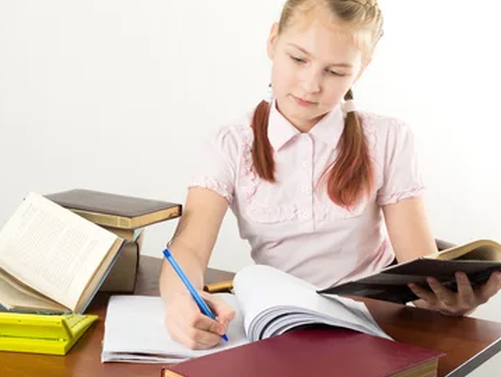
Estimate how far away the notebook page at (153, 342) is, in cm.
132.6
